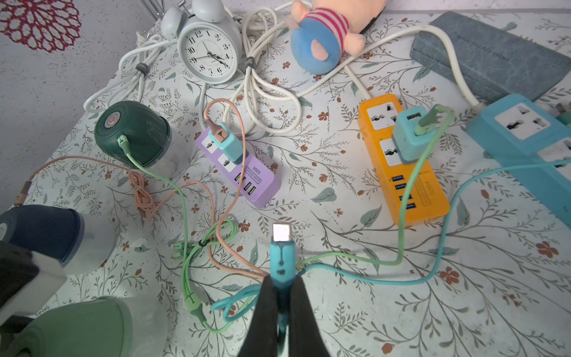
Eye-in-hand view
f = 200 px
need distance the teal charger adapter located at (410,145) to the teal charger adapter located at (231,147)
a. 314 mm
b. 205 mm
b. 205 mm
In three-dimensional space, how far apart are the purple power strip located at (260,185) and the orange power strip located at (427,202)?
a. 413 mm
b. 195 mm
b. 195 mm
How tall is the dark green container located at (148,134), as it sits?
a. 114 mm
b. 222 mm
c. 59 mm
a. 114 mm
